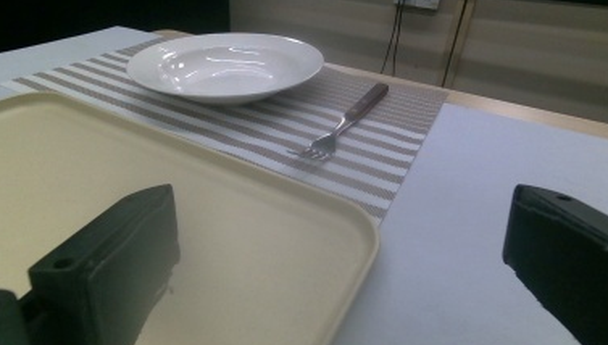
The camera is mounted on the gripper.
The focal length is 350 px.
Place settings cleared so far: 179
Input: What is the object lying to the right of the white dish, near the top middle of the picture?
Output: A fork
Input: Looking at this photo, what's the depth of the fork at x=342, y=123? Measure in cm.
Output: around 34.2 cm
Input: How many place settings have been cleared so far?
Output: 179 place settings
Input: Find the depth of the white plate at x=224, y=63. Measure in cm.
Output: around 44.8 cm
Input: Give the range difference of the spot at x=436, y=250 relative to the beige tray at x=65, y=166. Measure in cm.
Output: around -5.7 cm
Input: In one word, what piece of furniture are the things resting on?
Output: Table
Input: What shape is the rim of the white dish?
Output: Round
